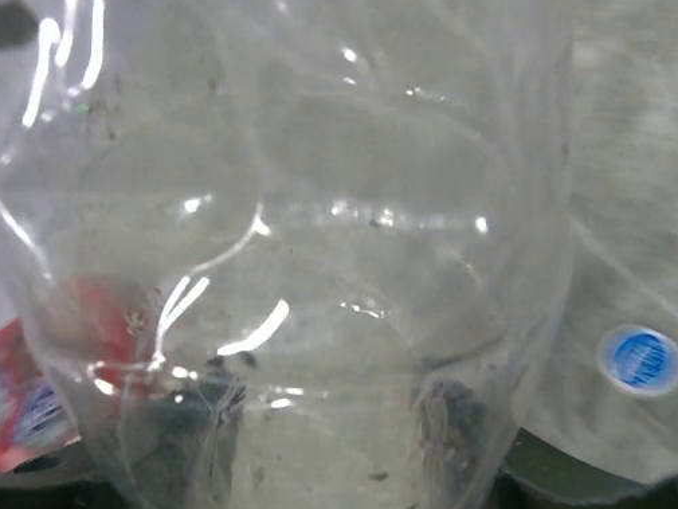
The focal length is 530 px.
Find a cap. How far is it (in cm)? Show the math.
Pixel: (641, 359)
Opposite edges: (631, 392), (654, 330)
Size in pixels = sqrt((654 - 631)**2 + (392 - 330)**2) = 66 px
Physical size ~ 2.9 cm
Distance from the camera = focal length * physical size / size in pixels = 530 * 2.9 / 66 = 23.3 cm
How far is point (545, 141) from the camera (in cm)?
28.0
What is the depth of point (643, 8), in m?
0.27
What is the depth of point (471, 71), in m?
0.30
